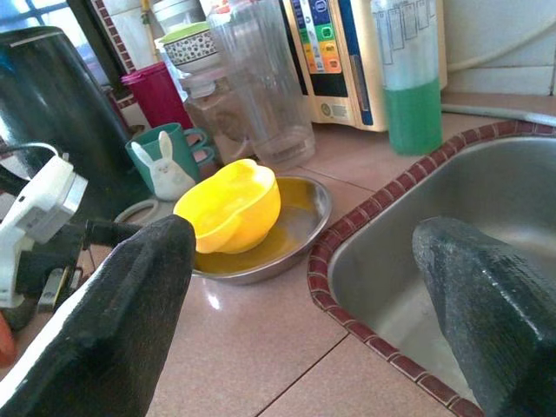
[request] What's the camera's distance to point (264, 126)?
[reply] About 47.2 cm from the camera.
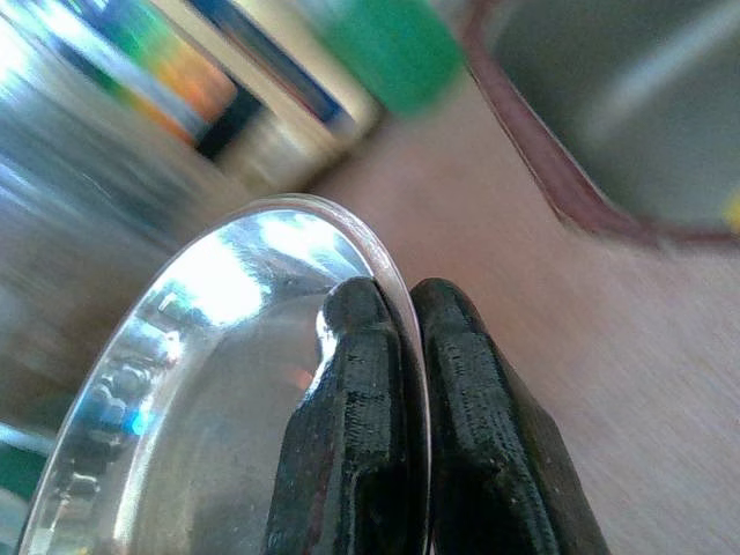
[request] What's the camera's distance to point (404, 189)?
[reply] About 26.1 cm from the camera.
